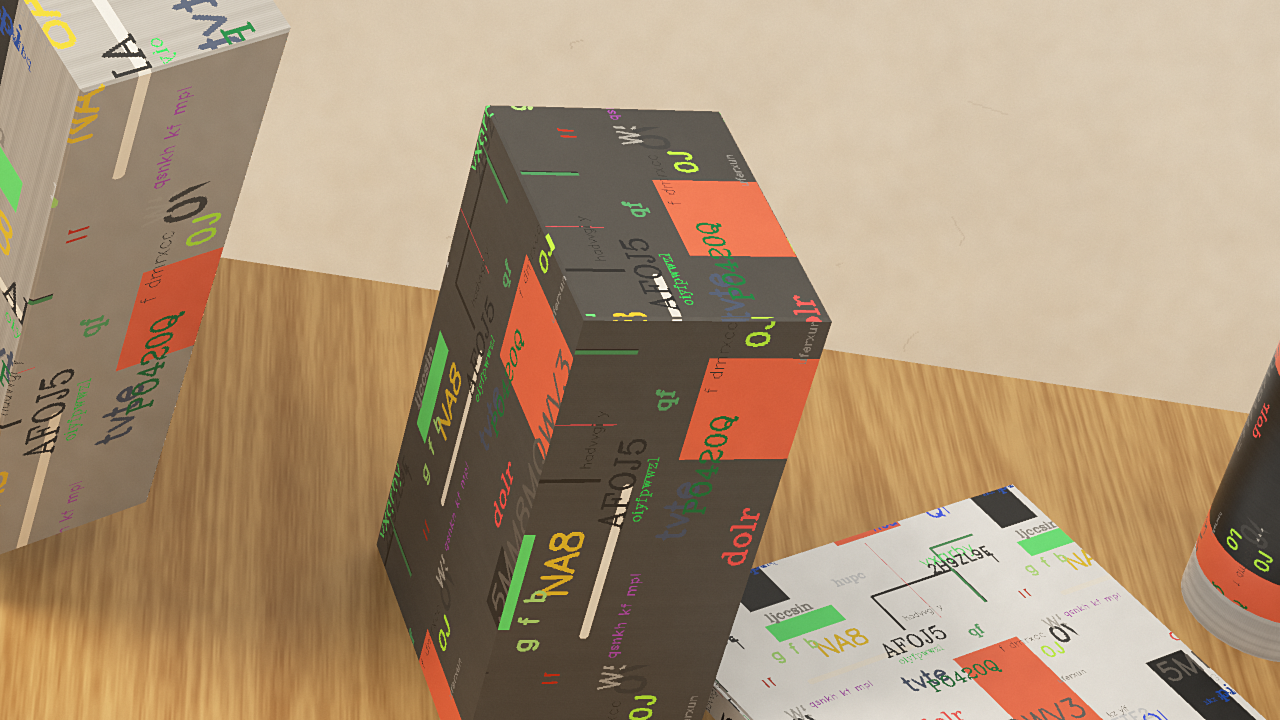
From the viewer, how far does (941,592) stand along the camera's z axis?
1128mm

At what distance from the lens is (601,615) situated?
100.9 centimetres

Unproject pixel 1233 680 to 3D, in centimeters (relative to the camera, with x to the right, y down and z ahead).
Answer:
(18.1, 9.8, 114.4)

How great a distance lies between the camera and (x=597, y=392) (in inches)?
37.69

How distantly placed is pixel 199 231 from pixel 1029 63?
71.6cm

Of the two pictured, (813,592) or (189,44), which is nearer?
(189,44)

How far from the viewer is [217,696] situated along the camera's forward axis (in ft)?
3.388

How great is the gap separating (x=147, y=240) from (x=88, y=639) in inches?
5.86

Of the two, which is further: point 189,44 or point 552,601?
point 552,601

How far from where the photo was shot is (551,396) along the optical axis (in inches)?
37.88

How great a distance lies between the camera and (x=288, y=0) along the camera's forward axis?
5.124 feet

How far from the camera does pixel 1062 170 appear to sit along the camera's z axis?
1.639 m

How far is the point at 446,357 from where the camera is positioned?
3.413 feet

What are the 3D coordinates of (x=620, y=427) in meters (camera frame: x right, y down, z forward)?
(-0.005, 0.017, 0.967)

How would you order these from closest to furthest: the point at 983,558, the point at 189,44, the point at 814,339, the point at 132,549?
1. the point at 189,44
2. the point at 814,339
3. the point at 132,549
4. the point at 983,558

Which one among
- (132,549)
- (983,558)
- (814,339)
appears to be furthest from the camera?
(983,558)

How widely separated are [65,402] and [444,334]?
0.114 m

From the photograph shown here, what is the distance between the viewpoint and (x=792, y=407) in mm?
981

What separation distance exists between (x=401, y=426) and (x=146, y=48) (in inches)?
11.27

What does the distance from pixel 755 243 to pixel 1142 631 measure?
0.225 m

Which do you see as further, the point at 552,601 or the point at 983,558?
the point at 983,558

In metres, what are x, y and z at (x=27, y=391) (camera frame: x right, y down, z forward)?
(-0.159, 0.008, 0.969)

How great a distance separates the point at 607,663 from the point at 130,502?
0.474 feet
